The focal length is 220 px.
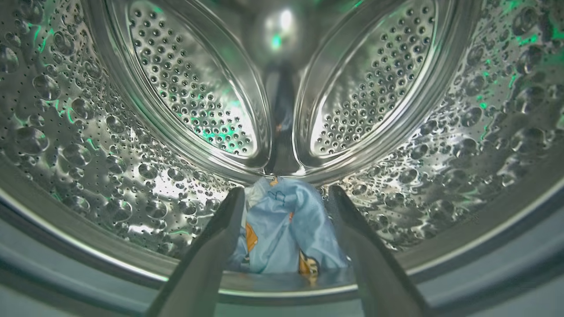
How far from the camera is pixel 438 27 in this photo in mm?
255

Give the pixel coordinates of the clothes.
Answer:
(286,229)

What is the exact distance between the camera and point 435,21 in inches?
10.06
